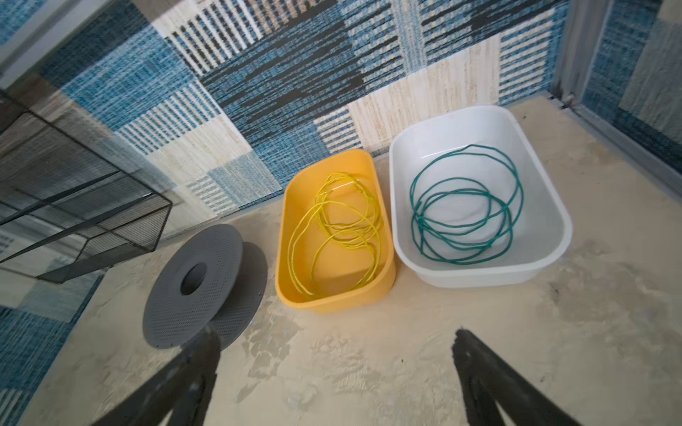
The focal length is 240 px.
Q1. Which way, left or right, should a helper shove the grey spool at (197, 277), as seen by the camera, so the gap between it and the gripper grows?
A1. Left.

Q2. Is it true that the grey spool is anywhere but the right half of the image?
A2. Yes.

Q3. Were the photo reflected across its vertical midline, where would the white bin at (477, 125) end up, right or left?
A3. Left.

Q4. Which side of centre would the white bin at (477, 125) appear on in a copy of this photo wrongly mirrored left-to-right twice, left or right?
A4. Right.

